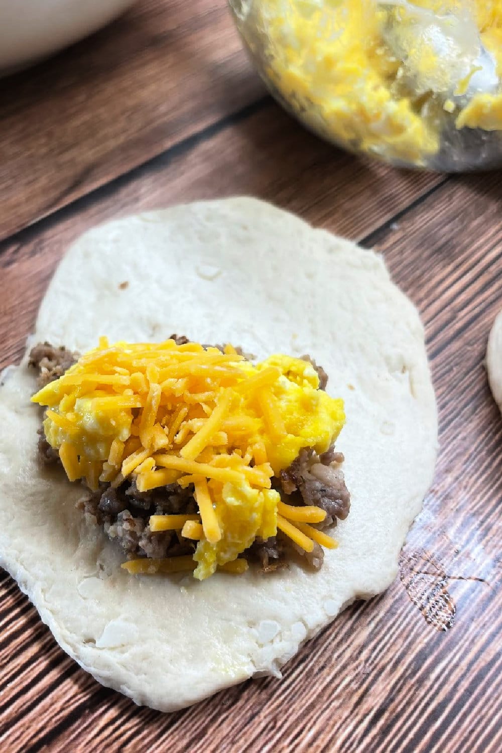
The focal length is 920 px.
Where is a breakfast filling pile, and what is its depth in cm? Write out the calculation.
Location: (197, 453)
Endpoints: (34, 396), (348, 504)
Size in pixels = sqrt((348 - 34)^2 + (504 - 396)^2) = 332 px
True size ≈ 9.0 cm
Depth = focal length * true size / size in pixels = 920 * 9.0 / 332 = 24.9 cm
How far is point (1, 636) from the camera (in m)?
0.26
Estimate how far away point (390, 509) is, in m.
0.27
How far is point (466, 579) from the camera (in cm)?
27.6
